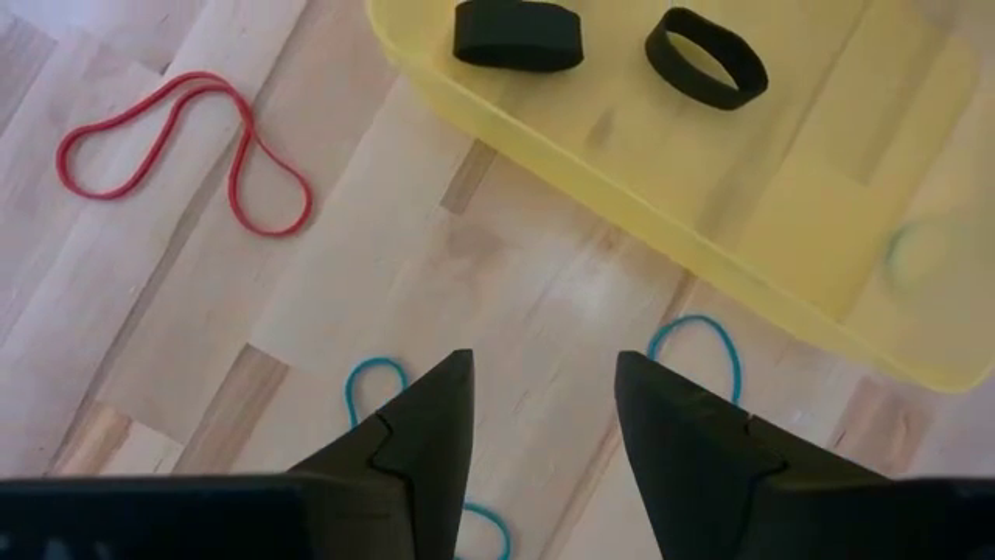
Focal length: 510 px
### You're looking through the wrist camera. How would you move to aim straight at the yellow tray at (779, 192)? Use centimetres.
Right: 12.2 centimeters / up: 1.6 centimeters.

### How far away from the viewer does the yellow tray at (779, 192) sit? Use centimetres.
23.8 centimeters.

